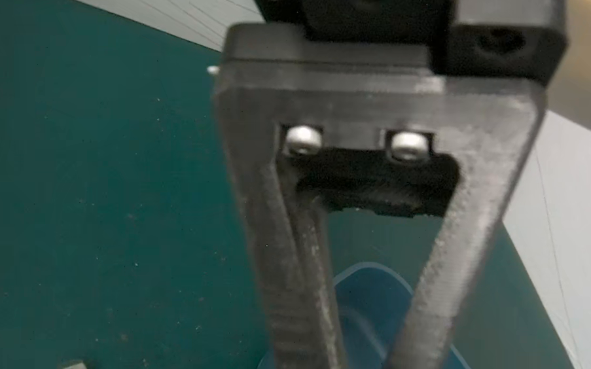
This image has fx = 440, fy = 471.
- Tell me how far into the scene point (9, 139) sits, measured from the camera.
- Roughly 38.2 centimetres
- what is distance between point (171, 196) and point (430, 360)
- Roughly 37.1 centimetres
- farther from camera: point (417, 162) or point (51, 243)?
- Point (51, 243)
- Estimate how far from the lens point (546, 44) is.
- Roughly 7.3 centimetres
